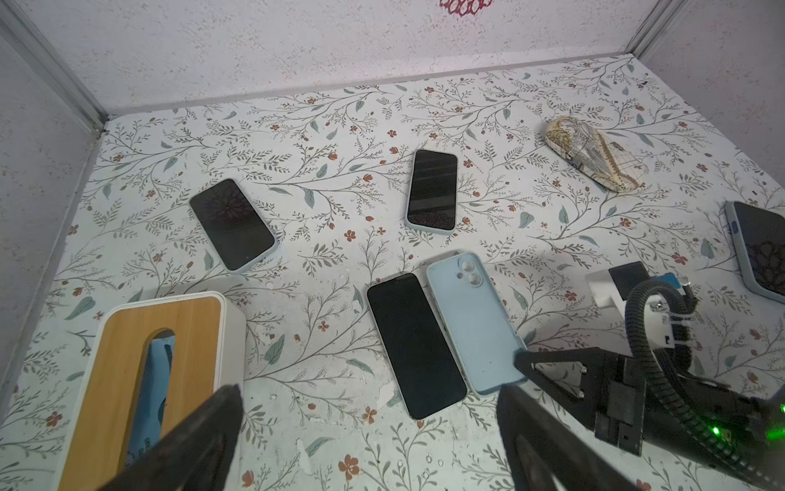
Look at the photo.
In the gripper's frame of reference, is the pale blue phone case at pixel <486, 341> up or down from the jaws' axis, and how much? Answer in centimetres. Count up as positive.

-15.7

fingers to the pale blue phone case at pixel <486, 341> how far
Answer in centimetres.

27.3

